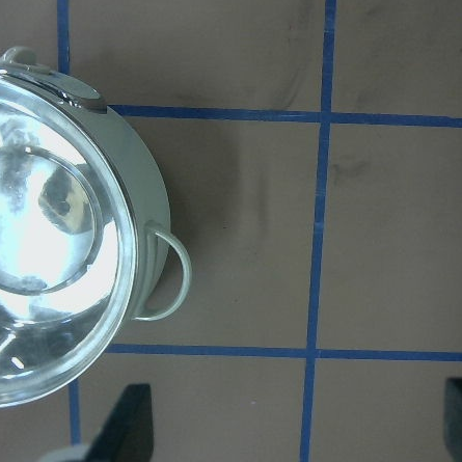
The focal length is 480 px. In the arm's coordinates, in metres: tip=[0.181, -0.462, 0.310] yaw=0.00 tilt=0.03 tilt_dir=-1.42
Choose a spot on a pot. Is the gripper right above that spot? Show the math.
Pot: pixel (47, 223)
Where the gripper would land: (270, 232)
Offset right in the image: about -0.190 m
Offset up in the image: about 0.022 m
Image right, in the arm's axes = (cos(yaw), sin(yaw)) = (cos(0.00), sin(0.00)) = (1.000, 0.000)
Image up, in the arm's axes = (-sin(yaw), cos(yaw)) = (0.000, 1.000)
Move = offset right * image right + offset up * image up = -0.190 * (1.000, 0.000) + 0.022 * (0.000, 1.000) = (-0.190, 0.022) m
New position = tip + move = (0.181, -0.462) + (-0.190, 0.022) = (-0.009, -0.440) m
Distance to move = sqrt((-0.190)^2 + 0.022^2) = 0.191 m
Lined up (within 0.02 m)? 0.191 >= 0.02, so no
